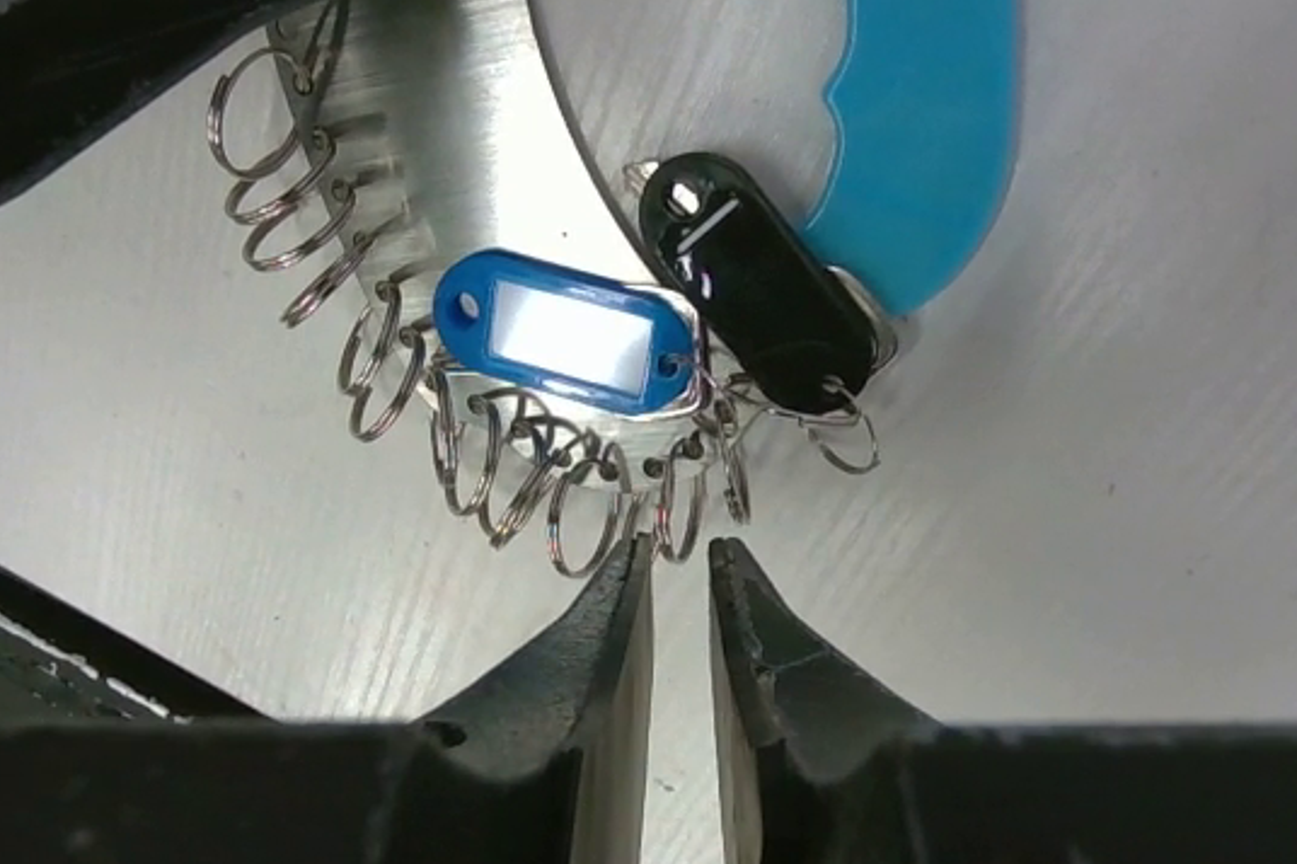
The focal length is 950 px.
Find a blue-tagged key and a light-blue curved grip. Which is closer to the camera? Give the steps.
Blue-tagged key: at (555, 330), depth: about 17.1 cm
Light-blue curved grip: at (925, 83), depth: about 14.3 cm
Comparison: 14.3 < 17.1
Closer: light-blue curved grip
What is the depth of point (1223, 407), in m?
0.151
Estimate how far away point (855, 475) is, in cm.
17.1
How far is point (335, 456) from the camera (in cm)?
19.8
